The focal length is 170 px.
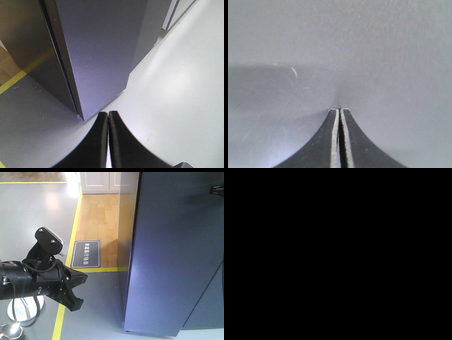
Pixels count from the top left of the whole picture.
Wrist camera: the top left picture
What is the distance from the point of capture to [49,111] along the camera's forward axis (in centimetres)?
113.8

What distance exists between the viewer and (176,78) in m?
1.296

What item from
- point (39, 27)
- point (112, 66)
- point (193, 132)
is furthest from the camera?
point (193, 132)

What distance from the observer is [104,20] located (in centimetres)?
60.5

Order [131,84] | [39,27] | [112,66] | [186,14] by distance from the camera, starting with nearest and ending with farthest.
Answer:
[39,27]
[112,66]
[131,84]
[186,14]

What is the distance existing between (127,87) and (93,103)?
14.33 inches

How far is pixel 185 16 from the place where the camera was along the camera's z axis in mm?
1629

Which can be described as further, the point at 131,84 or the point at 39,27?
the point at 131,84

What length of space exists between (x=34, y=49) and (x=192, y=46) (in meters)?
1.235

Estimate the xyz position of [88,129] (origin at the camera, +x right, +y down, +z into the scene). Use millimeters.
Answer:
(-114, 316, 1079)

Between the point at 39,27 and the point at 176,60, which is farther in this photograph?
the point at 176,60

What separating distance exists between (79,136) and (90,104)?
9.34 inches

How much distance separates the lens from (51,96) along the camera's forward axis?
120.1 cm

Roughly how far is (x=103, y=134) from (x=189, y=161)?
1099 mm

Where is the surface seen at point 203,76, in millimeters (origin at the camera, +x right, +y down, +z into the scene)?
(711, -11, 1294)

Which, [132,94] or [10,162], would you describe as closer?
[10,162]

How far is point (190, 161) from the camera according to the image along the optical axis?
3.223 ft

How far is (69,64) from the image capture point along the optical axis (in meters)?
0.603

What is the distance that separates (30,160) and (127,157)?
1106 mm

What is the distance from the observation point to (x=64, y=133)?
106.6cm

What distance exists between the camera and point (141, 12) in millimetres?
822

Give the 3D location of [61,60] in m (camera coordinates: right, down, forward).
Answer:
(-0.164, -0.060, 0.632)

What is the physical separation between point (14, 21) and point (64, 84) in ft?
1.068
